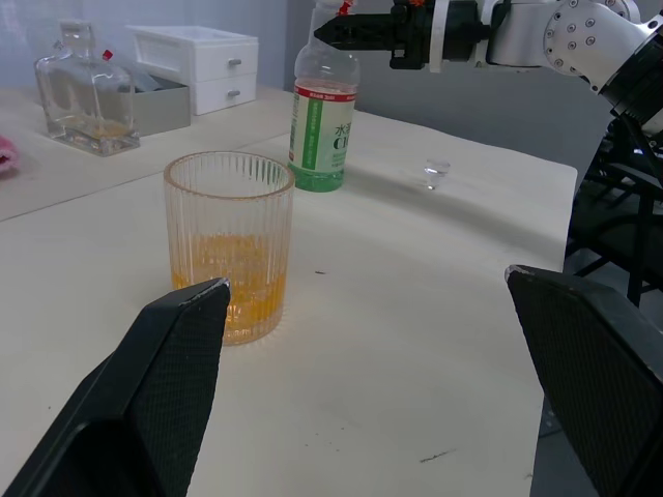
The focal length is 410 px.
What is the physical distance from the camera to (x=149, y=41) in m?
0.607

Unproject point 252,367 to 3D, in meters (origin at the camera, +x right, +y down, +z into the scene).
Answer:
(-0.042, 0.066, 0.225)

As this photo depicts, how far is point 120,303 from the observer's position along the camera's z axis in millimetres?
254

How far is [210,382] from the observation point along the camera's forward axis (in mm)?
83

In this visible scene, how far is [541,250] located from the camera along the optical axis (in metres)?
0.390

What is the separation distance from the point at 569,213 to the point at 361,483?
0.425 meters

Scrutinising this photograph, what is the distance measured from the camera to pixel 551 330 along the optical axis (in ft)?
0.267

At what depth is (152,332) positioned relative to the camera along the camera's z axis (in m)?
0.068

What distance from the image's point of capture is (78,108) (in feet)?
1.428

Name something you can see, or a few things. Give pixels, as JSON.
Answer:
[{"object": "glass", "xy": [229, 243]}]

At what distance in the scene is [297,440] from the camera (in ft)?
0.621

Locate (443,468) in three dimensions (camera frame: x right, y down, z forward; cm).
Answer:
(5.3, 10.2, 18.6)

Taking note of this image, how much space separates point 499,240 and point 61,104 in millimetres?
483

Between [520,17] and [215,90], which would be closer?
[520,17]

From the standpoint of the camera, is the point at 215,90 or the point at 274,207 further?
the point at 215,90

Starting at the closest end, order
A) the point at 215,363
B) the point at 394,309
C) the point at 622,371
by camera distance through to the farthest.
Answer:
the point at 622,371 → the point at 215,363 → the point at 394,309

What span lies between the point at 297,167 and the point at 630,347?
0.400 m

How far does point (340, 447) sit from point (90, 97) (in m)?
0.429
